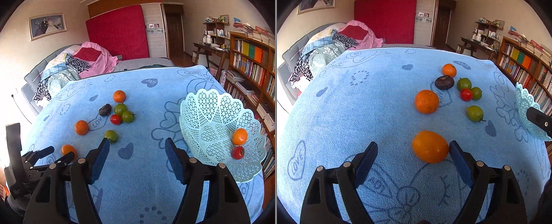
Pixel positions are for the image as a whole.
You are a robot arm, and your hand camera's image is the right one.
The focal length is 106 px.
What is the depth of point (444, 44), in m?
4.212
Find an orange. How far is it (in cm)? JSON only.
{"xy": [430, 146], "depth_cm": 10.9}
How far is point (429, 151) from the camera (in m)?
0.107
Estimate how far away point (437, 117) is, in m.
0.172
